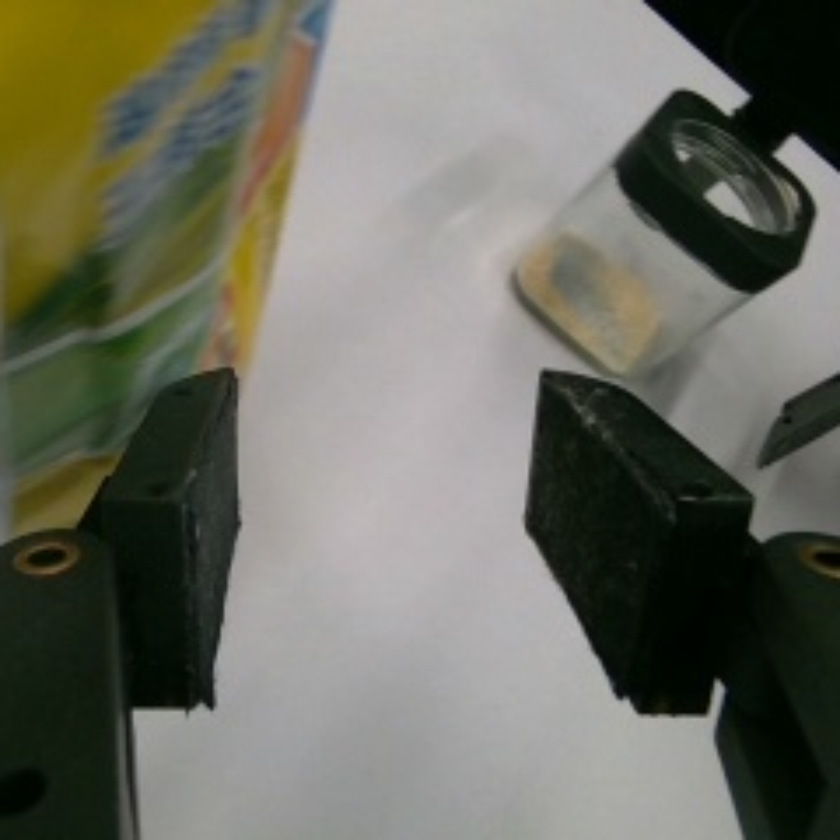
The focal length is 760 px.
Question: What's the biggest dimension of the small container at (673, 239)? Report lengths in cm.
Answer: 10.3 cm.

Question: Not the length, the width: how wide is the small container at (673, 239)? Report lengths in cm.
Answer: 6.9 cm.

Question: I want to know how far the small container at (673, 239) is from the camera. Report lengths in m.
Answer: 0.269 m.

